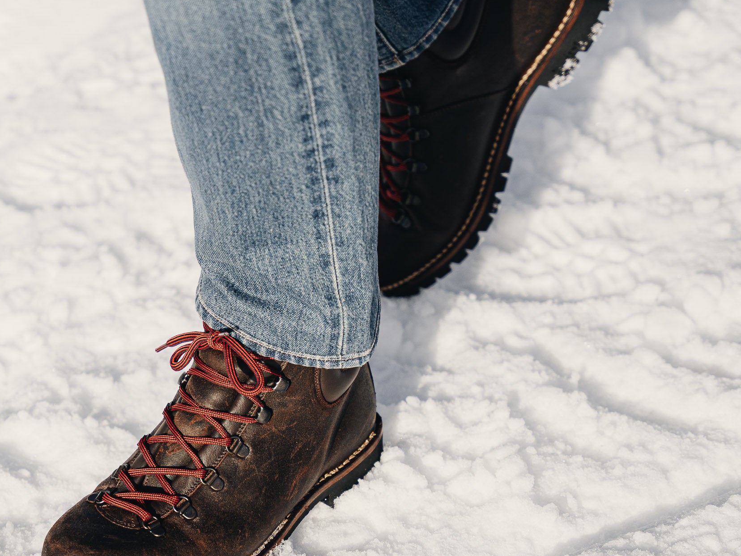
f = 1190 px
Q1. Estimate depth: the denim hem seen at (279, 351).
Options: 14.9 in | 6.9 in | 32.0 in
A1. 32.0 in

